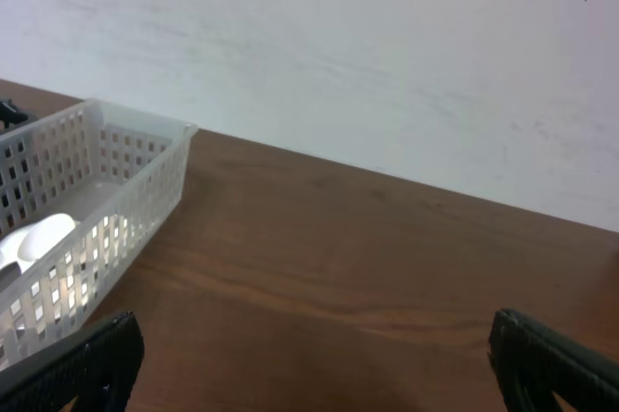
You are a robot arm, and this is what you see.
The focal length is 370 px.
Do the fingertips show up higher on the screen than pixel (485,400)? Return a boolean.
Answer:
true
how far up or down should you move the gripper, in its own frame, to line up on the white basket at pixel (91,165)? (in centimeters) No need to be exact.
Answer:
down: 6
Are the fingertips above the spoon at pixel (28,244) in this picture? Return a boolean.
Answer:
false
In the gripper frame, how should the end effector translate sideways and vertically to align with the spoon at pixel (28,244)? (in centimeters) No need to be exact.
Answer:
left: 23 / down: 8
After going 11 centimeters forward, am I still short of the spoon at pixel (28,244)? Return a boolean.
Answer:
true
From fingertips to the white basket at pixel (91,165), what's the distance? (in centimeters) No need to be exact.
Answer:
41
